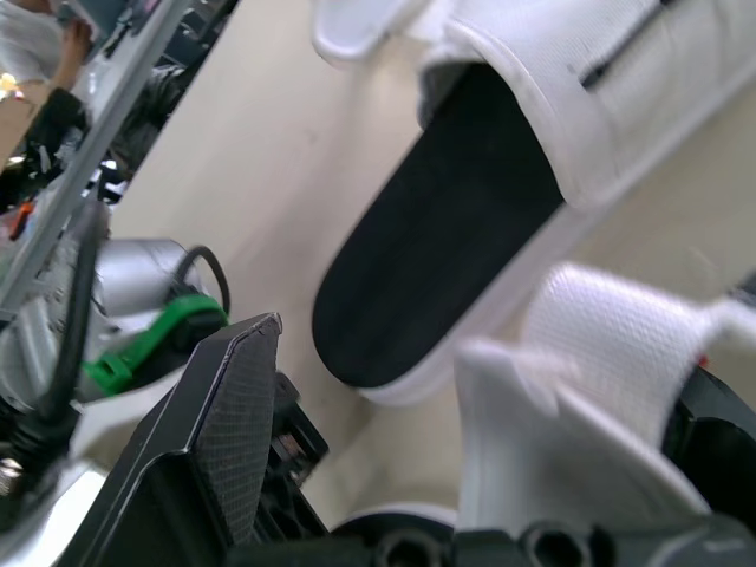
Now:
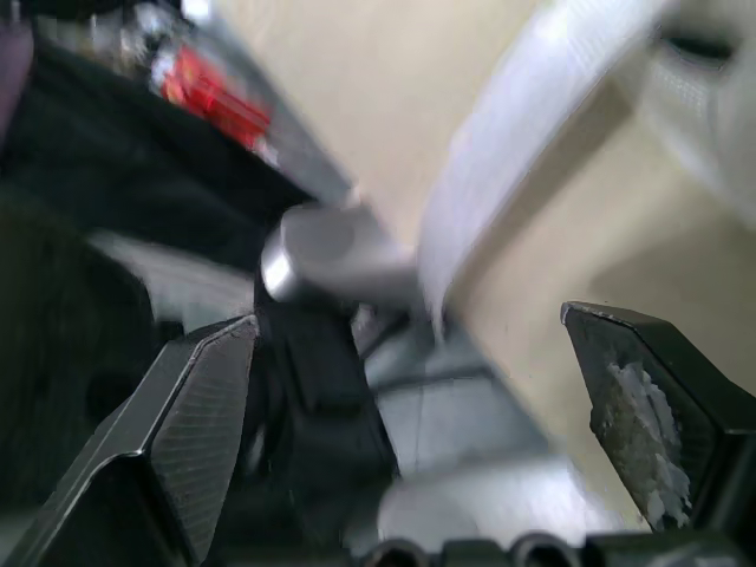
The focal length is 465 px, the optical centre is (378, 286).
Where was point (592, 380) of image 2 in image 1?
on the gripper
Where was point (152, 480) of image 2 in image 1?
on the gripper
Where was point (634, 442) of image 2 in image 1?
on the gripper
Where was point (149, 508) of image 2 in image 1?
on the gripper
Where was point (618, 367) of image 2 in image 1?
on the gripper
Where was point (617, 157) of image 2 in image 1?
out of view
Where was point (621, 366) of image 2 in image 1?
on the gripper
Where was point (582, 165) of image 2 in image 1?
out of view
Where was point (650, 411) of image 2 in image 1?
on the gripper
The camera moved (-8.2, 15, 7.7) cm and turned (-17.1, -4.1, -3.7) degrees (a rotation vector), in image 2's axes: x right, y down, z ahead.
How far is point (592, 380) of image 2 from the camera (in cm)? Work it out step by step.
In image 1: it moves with the camera, so can't triangulate
Estimated depth ≈ 9.2 cm
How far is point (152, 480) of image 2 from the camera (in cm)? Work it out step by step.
In image 1: it moves with the camera, so can't triangulate
Estimated depth ≈ 6.1 cm
